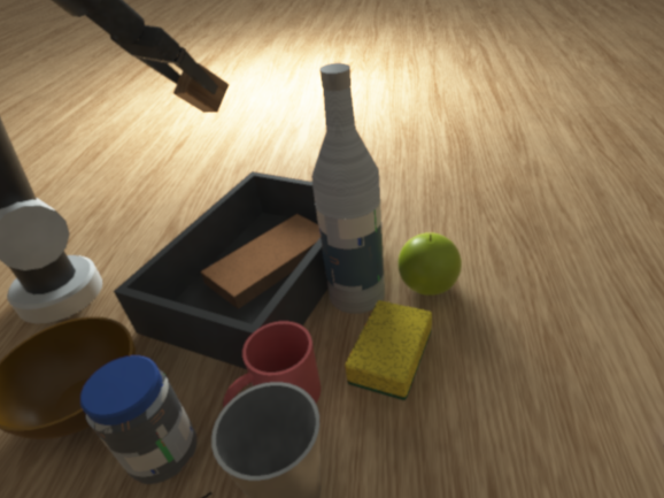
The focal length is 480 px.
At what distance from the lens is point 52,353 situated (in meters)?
0.581

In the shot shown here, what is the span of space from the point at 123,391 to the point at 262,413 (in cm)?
11.8

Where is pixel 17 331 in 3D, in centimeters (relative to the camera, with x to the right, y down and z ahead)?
(-41.2, 11.0, 66.5)

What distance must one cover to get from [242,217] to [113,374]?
0.384 m

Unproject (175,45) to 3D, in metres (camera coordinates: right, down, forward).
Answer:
(-0.201, -0.264, 0.645)

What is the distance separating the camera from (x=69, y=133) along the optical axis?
1183mm

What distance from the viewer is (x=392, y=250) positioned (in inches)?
28.14

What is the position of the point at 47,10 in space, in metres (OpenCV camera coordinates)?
(-1.324, -1.115, 2.385)

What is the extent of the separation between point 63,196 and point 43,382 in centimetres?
48.5

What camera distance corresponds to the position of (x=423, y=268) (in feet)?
1.915

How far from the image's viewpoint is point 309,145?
3.345 ft

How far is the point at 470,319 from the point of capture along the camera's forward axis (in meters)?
0.589

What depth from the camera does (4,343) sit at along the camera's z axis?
25.61 inches

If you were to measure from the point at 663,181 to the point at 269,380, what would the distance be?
0.753 metres

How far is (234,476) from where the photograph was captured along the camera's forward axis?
1.155 ft

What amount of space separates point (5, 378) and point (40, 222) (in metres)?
0.185

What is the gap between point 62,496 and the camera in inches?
18.71
